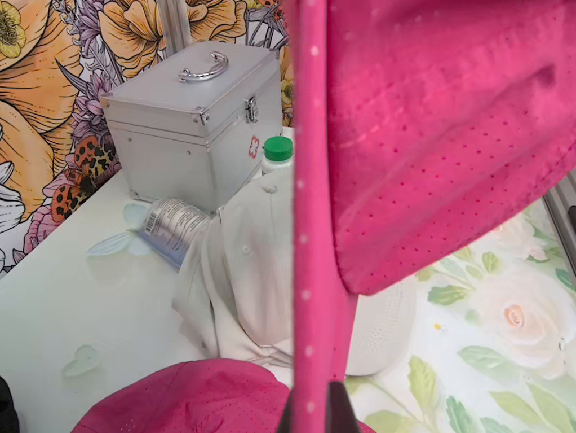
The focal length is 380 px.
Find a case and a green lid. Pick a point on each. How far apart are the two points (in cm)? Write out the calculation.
Case: pixel (194, 116), depth ≈ 47.4 cm
Green lid: pixel (277, 147), depth ≈ 51.7 cm
Gap across the image ≈ 10.3 cm
Depth gap = 51.7 - 47.4 = 4.3 cm
Straight-line distance = √(gap across the image² + depth gap²) = √(10.3² + 4.3²) = 11.2 cm
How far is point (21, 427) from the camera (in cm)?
34.6
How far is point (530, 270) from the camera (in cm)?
50.3
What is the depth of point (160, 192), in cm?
56.8
